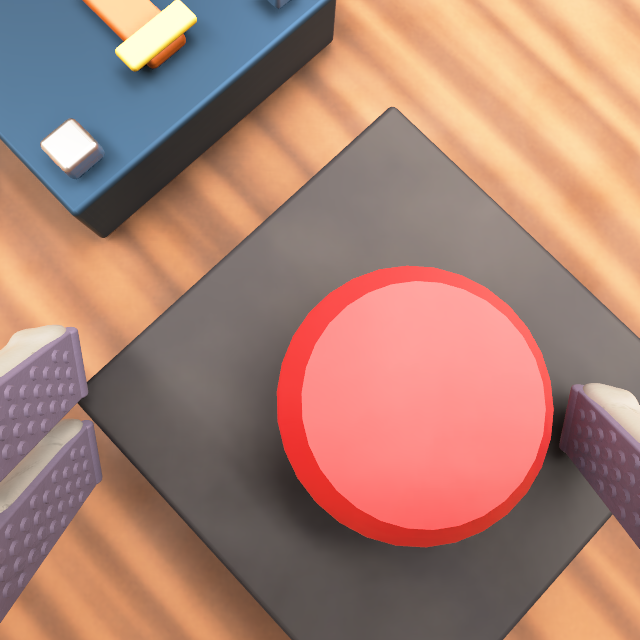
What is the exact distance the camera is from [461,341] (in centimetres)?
10.4

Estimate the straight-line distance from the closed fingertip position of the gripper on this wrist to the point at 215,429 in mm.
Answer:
29

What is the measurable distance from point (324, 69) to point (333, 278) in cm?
10.9

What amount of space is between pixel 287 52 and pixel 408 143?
0.233ft

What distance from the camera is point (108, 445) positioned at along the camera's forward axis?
7.00 inches

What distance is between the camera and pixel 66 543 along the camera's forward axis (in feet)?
0.566

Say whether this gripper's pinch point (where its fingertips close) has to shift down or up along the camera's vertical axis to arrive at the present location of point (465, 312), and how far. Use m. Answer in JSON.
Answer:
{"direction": "up", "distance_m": 0.025}

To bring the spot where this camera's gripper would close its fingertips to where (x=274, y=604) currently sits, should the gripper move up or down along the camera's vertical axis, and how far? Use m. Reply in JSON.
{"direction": "down", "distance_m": 0.047}

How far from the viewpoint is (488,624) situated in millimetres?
126

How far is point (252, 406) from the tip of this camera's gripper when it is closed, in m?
0.019

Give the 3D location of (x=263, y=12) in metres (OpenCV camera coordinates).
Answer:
(-0.020, -0.106, 0.176)

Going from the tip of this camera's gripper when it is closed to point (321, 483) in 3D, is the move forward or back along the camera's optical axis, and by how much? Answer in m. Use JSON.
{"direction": "back", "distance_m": 0.029}

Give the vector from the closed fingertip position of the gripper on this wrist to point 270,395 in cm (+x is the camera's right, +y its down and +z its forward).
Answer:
(-1.5, -0.3, 0.2)

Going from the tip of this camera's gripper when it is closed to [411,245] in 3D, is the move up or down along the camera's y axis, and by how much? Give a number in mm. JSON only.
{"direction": "up", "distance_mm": 44}

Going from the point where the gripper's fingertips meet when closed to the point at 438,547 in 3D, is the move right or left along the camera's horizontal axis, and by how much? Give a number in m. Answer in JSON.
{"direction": "right", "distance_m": 0.028}

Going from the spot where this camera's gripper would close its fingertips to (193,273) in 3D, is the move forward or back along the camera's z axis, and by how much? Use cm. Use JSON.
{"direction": "forward", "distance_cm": 5.7}

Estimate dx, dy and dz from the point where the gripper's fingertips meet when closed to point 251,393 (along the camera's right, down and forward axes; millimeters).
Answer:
(-19, -4, 2)

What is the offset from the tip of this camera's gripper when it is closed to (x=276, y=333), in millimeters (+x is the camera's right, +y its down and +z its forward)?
(-13, -19, 4)

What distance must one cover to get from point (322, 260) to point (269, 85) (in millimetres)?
92

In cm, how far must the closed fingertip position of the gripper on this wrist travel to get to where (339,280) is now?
3.5
